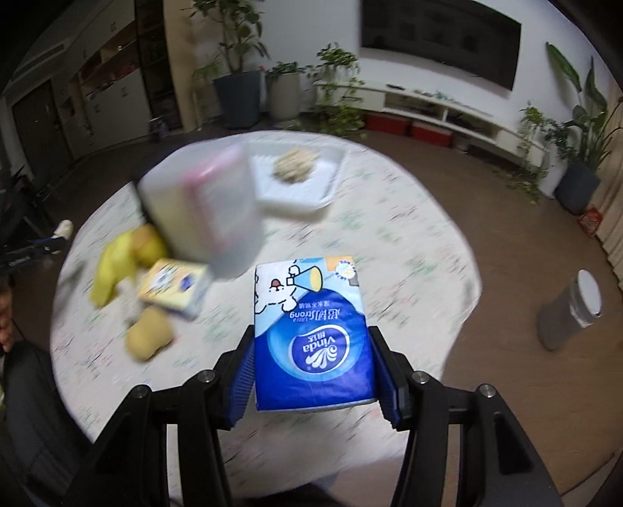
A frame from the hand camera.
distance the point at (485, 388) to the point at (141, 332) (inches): 9.7
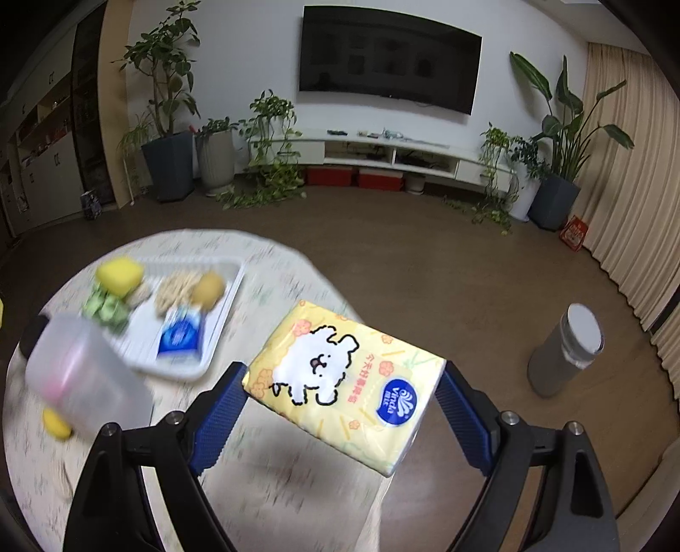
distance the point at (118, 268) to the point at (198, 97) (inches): 76.6
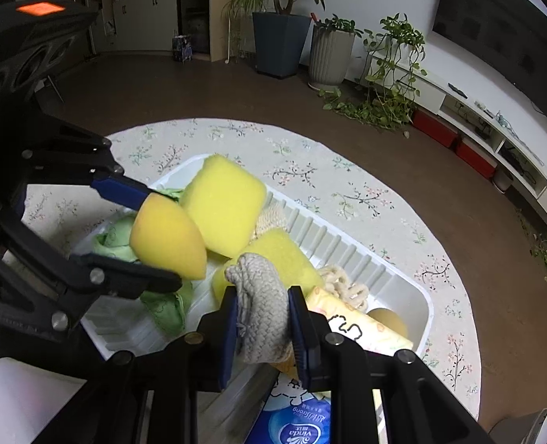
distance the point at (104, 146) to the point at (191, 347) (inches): 5.4
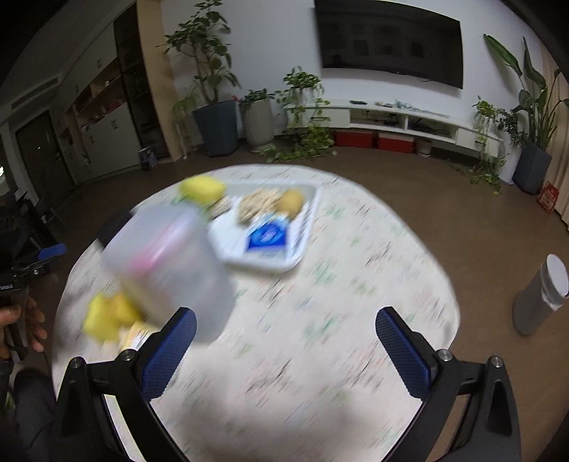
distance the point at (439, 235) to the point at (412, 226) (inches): 6.2
